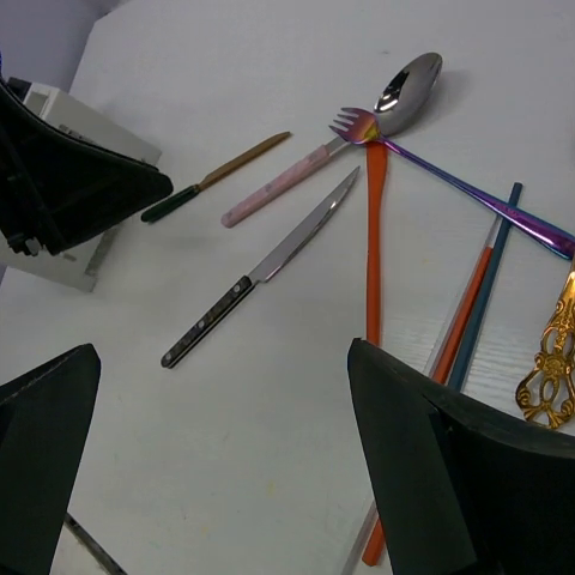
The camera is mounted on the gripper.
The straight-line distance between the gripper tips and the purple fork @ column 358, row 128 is 25 centimeters.
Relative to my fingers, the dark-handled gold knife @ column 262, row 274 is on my right.
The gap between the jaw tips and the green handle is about 35 centimeters.
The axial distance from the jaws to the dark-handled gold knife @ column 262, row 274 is 17 centimeters.
